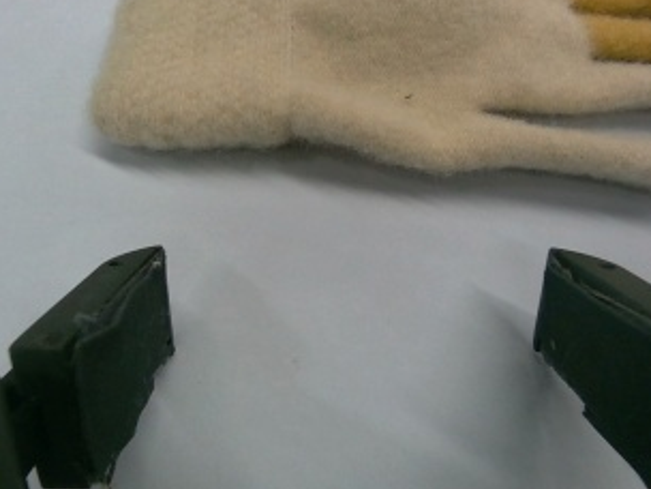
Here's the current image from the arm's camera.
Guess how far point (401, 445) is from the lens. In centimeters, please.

9.5 centimeters

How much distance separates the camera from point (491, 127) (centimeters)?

11.9 centimeters

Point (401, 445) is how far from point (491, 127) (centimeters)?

7.9 centimeters

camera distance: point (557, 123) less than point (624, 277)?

No

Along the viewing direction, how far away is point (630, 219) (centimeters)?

12.6 centimeters

